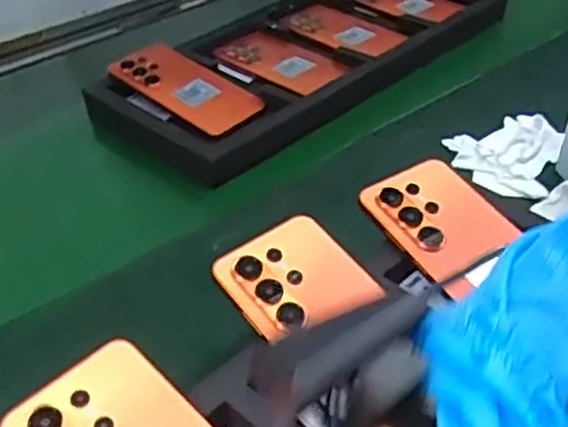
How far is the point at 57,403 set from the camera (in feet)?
1.185

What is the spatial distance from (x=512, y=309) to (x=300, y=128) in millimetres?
402

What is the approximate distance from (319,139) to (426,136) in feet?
0.323

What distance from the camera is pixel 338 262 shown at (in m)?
0.436

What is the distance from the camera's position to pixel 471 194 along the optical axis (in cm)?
48.5

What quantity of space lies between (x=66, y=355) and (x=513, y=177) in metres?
0.384

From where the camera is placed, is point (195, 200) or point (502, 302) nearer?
point (502, 302)

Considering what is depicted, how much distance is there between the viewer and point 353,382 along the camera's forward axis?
0.266 meters

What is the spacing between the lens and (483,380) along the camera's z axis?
26.2 cm

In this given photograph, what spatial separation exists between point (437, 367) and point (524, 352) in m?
0.042

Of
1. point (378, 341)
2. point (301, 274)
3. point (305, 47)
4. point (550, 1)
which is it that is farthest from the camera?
point (550, 1)

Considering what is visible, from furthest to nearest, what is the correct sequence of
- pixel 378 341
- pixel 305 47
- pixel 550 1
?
pixel 550 1, pixel 305 47, pixel 378 341

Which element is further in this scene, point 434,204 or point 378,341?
point 434,204

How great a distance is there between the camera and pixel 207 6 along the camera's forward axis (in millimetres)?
960

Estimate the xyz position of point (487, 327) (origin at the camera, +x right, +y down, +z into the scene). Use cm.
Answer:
(8.2, 4.6, 28.7)

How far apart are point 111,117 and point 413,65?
1.127 ft

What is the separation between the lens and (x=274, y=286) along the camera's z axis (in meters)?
0.417

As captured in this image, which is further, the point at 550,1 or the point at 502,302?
the point at 550,1

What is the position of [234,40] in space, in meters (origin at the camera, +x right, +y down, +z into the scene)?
(-0.057, -0.198, 0.818)

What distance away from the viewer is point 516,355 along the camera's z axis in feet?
0.923

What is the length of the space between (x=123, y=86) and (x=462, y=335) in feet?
1.723

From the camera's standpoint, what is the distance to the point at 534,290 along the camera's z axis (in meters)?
0.300

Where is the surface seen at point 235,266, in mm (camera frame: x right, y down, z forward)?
(-29, 32, 424)
